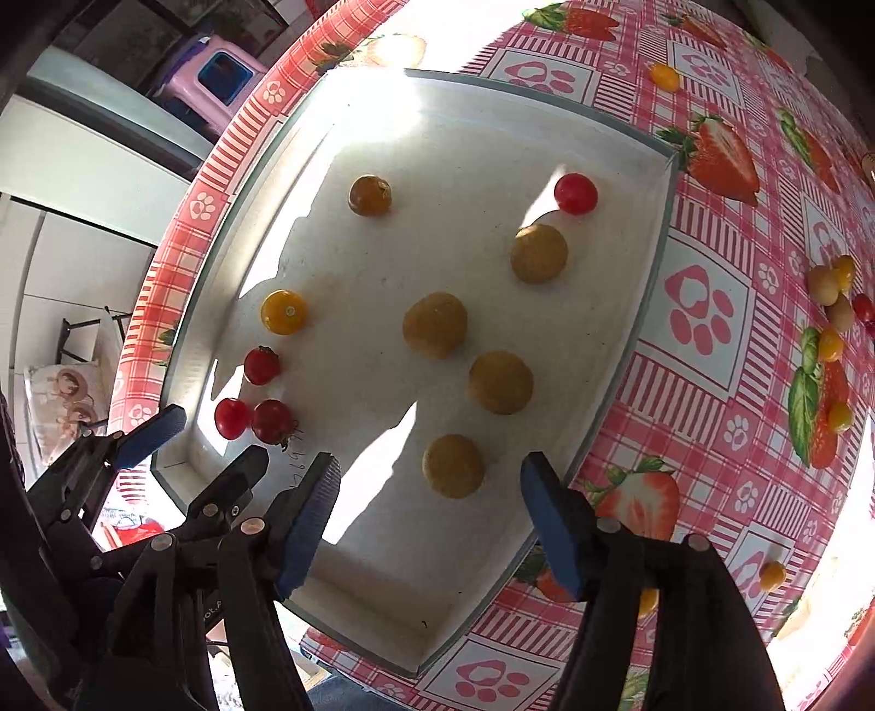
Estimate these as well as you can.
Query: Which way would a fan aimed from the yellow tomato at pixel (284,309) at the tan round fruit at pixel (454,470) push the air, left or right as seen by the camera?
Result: right
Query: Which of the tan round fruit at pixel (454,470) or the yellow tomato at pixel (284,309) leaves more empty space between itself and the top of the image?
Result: the tan round fruit
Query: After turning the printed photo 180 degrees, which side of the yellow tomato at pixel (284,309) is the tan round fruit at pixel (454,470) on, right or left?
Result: left
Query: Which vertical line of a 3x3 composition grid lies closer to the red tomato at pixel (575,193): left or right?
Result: right
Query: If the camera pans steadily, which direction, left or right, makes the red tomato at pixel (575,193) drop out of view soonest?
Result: left
